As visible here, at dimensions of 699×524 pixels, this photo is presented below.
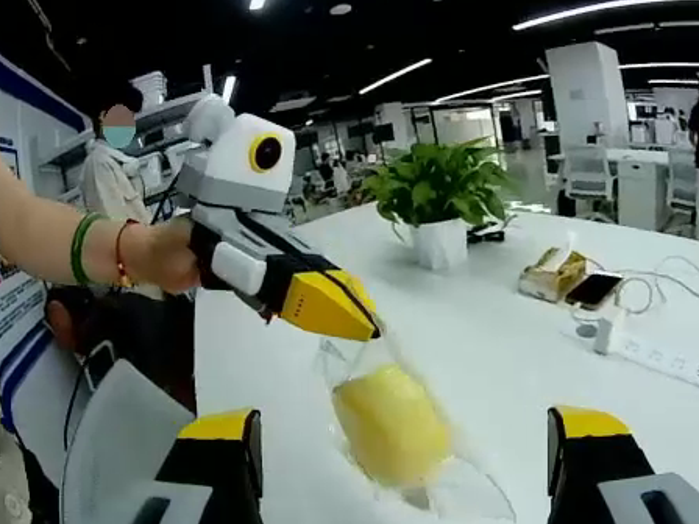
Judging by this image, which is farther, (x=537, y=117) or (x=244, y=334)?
(x=537, y=117)

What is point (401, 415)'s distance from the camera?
6.20 inches

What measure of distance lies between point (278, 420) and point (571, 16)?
4817mm

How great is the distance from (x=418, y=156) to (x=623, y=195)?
2692mm

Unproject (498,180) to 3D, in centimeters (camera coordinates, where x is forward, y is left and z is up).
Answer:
(70.3, -34.5, 19.7)

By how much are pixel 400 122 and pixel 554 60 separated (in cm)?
302.0

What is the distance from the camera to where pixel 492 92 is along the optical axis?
16.158ft

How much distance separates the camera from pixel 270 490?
0.328 meters

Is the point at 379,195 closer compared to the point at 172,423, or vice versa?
the point at 172,423

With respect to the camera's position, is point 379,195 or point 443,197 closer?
point 443,197

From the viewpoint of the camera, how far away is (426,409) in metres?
0.160

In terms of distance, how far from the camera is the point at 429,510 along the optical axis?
10.08 inches

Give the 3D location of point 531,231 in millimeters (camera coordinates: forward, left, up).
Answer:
(926, -570, 100)

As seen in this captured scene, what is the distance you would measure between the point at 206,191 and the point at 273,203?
0.180ft

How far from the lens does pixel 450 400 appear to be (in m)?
0.404

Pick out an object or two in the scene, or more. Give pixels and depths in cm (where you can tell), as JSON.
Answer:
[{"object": "small box", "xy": [549, 275], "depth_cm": 53.1}, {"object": "phone", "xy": [595, 290], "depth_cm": 50.3}, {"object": "yellow silicone block", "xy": [389, 426], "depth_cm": 15.6}, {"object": "potted plant", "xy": [440, 189], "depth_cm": 73.6}, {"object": "clear plastic bag", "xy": [440, 481]}]

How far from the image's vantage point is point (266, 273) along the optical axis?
177 millimetres

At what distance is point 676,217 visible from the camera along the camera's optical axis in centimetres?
185.8
